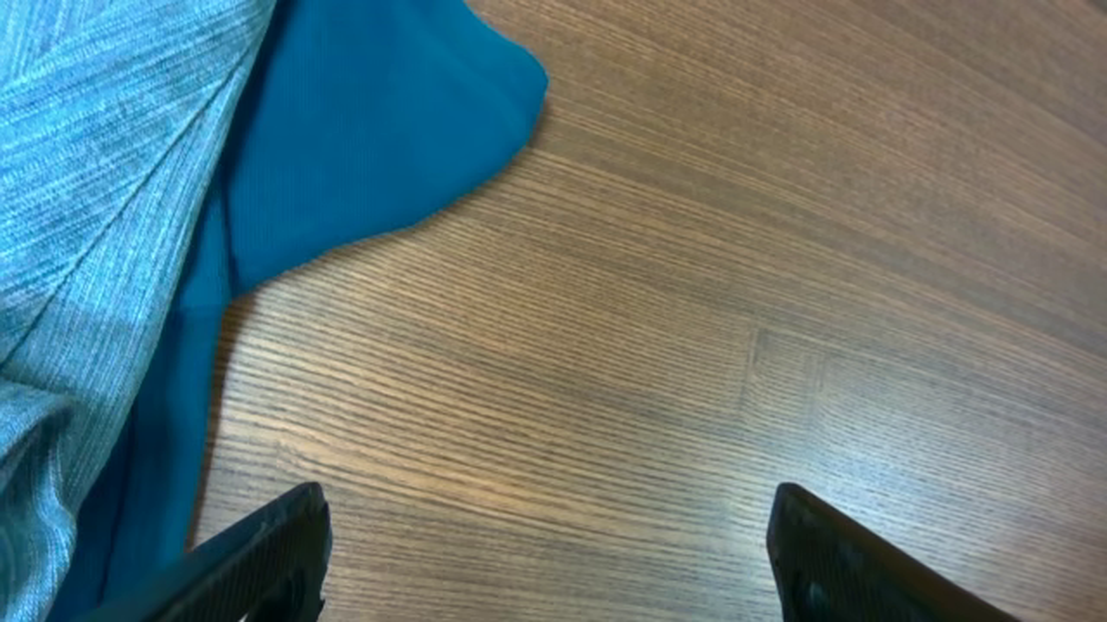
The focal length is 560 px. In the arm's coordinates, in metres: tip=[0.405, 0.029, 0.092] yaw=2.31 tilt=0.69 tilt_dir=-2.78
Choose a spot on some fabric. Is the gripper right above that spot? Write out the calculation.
Fabric: pixel (125, 69)
Going straight down, the gripper lands at: (460, 460)
Gap right in the image ≈ -0.098 m
Gap up in the image ≈ 0.104 m
Image right, in the arm's axes = (cos(yaw), sin(yaw)) = (cos(2.31), sin(2.31)) = (-0.674, 0.739)
Image up, in the arm's axes = (-sin(yaw), cos(yaw)) = (-0.739, -0.674)
Move = gap right · image right + gap up · image up = -0.098 · (-0.674, 0.739) + 0.104 · (-0.739, -0.674) = (-0.011, -0.143) m
New position = tip + move = (0.405, 0.029) + (-0.011, -0.143) = (0.394, -0.114) m
Length of the move = √((-0.011)² + (-0.143)²) = 0.143 m
Lined up (within 0.02 m)? 0.143 ≥ 0.02, so no
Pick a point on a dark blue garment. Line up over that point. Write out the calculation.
Dark blue garment: pixel (386, 114)
Going straight down, the gripper lands at: (460, 460)
Gap right in the image ≈ -0.032 m
Gap up in the image ≈ 0.117 m
Image right, in the arm's axes = (cos(yaw), sin(yaw)) = (cos(2.31), sin(2.31)) = (-0.674, 0.739)
Image up, in the arm's axes = (-sin(yaw), cos(yaw)) = (-0.739, -0.674)
Move = gap right · image right + gap up · image up = -0.032 · (-0.674, 0.739) + 0.117 · (-0.739, -0.674) = (-0.065, -0.103) m
New position = tip + move = (0.405, 0.029) + (-0.065, -0.103) = (0.340, -0.074) m
Length of the move = √((-0.065)² + (-0.103)²) = 0.122 m
Lined up to begin with (within 0.02 m)? 0.122 ≥ 0.02, so no
